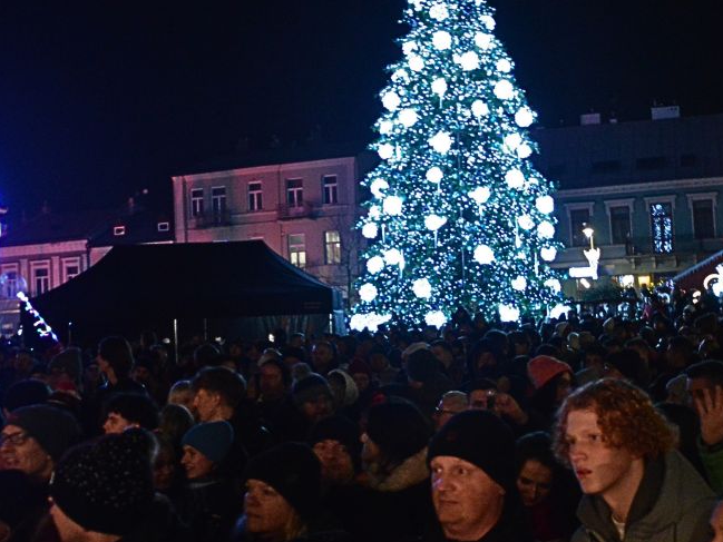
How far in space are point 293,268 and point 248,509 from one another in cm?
1654

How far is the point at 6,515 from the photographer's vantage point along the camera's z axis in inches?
175

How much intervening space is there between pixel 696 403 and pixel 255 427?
2707 millimetres

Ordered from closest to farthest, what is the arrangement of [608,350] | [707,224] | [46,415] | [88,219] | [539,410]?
[46,415] → [539,410] → [608,350] → [707,224] → [88,219]

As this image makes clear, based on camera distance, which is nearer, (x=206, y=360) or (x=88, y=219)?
(x=206, y=360)

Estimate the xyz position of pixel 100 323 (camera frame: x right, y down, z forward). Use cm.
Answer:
(-404, 81, 1860)

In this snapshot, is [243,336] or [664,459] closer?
[664,459]

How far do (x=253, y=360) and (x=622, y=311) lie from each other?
44.3 feet

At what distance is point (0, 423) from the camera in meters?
7.83

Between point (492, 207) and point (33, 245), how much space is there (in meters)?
41.2

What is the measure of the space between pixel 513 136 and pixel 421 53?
291 centimetres

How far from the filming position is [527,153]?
28381mm

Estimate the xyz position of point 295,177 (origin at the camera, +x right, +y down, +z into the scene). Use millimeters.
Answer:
(-3202, -4575, 58206)

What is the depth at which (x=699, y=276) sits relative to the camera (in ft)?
91.1

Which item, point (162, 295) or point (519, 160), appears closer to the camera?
point (162, 295)

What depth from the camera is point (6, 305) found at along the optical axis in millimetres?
63277

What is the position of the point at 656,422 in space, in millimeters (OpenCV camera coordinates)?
(1058, 543, 4246)

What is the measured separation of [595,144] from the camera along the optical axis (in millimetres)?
55821

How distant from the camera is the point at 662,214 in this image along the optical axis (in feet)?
174

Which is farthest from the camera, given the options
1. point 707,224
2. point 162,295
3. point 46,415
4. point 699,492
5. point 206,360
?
point 707,224

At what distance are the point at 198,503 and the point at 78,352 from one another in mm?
6622

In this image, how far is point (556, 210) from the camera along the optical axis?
54.0m

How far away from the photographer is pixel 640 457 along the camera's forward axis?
4.18 metres
